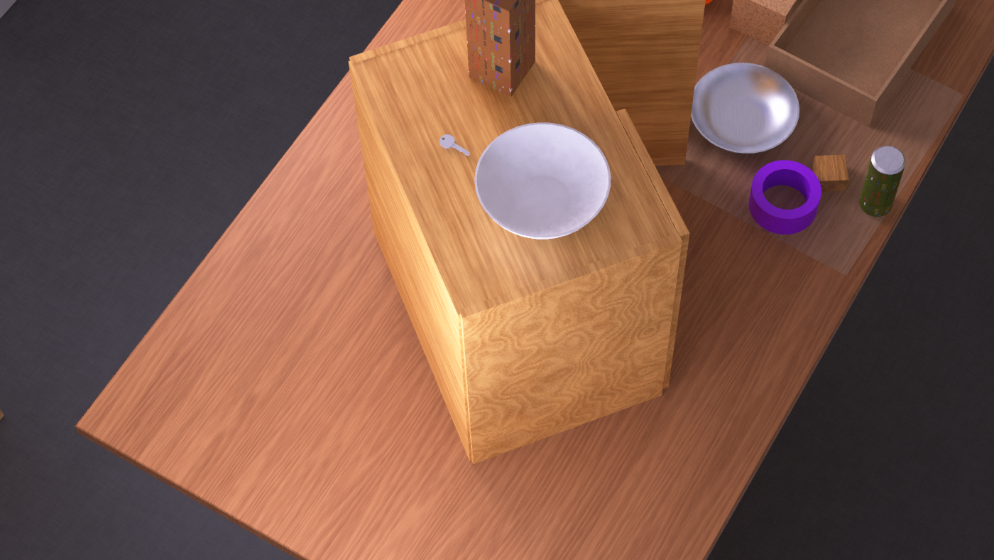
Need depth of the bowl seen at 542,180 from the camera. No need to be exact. 246 centimetres.
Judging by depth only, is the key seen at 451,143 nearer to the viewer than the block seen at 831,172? Yep.
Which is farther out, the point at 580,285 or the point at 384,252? The point at 384,252.
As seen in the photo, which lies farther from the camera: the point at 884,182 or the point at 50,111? The point at 50,111.
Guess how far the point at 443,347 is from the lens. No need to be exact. 262 centimetres.
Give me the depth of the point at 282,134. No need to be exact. 404 centimetres.
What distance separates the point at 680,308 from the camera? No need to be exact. 289 centimetres.
